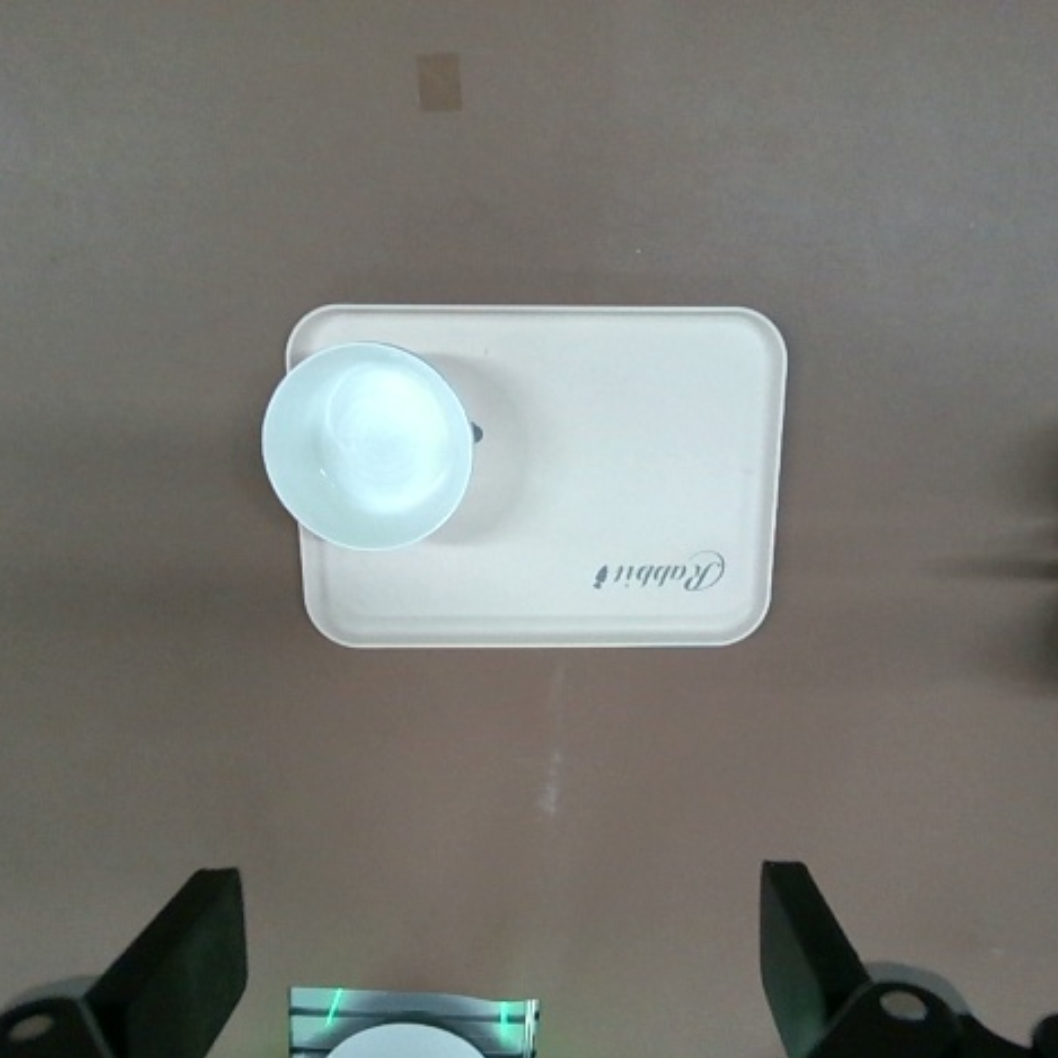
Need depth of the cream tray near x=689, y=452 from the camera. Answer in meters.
About 0.560 m.
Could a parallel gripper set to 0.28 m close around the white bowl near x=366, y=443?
Yep.
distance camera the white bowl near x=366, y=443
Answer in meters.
About 0.537 m.
